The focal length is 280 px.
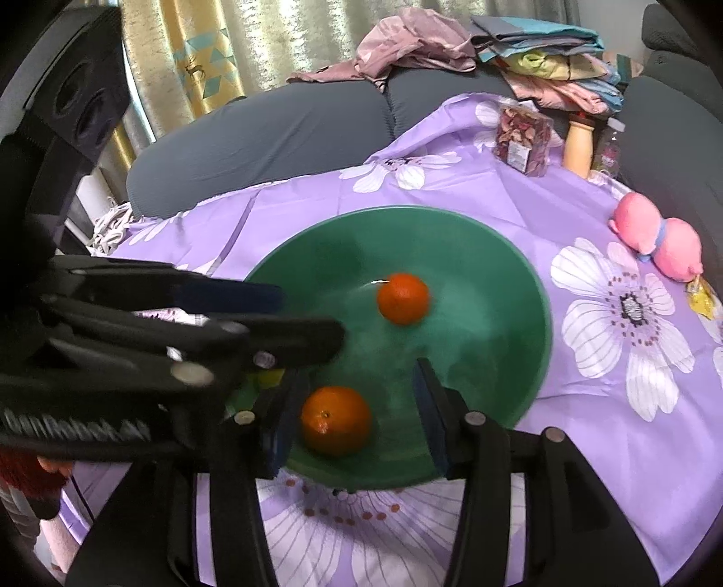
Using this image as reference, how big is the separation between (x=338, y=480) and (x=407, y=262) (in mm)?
188

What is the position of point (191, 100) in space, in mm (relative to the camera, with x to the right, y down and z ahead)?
(-665, -760, 720)

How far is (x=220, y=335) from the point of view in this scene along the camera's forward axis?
6.0cm

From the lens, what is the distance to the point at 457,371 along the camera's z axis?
0.191m

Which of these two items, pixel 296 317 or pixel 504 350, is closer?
pixel 296 317

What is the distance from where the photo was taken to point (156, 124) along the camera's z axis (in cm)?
69.2

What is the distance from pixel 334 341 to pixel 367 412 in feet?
0.271

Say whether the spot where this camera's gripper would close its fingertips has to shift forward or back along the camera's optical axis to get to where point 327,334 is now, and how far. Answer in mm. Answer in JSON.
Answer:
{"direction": "back", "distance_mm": 32}

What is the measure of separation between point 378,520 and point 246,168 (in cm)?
64.6

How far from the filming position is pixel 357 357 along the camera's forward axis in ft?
0.711

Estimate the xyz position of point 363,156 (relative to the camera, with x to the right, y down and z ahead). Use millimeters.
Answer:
(2, -290, 524)

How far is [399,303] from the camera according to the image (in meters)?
0.217

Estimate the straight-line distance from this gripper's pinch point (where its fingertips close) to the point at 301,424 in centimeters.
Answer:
6.3

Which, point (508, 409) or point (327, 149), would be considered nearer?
point (508, 409)

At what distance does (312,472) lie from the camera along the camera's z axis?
9.8 centimetres

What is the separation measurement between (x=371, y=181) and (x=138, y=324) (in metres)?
0.421

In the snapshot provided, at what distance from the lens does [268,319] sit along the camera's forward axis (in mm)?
82

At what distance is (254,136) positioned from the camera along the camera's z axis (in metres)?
0.501

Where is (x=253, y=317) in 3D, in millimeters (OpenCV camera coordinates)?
(-33, 6, 80)

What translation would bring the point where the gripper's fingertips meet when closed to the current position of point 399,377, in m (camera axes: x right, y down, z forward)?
(0.026, 0.024, 0.070)

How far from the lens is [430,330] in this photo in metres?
0.221

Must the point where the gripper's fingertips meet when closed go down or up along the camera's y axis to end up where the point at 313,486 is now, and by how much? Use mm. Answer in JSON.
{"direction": "down", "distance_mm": 81}

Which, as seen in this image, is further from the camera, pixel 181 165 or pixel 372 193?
pixel 181 165

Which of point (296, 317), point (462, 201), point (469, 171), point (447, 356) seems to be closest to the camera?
point (296, 317)

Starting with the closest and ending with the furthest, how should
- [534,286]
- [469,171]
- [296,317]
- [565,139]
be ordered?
[296,317] → [534,286] → [469,171] → [565,139]

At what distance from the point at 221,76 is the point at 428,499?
1209 mm

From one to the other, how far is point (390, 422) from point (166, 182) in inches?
29.52
